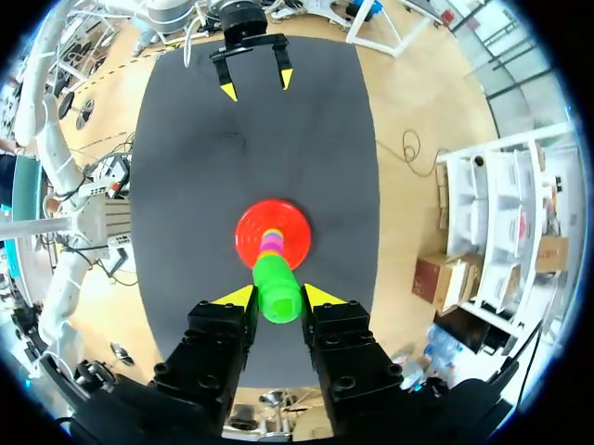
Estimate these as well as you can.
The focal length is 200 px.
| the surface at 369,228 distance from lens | 460 millimeters |
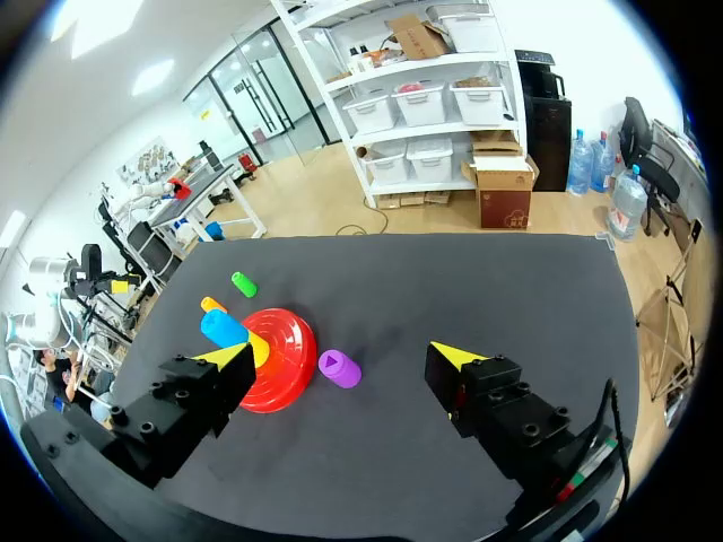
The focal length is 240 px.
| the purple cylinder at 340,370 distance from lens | 238 millimeters |
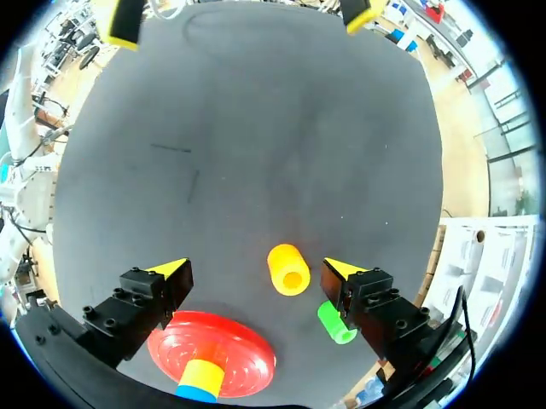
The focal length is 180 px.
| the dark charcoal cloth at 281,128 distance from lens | 173 millimeters |
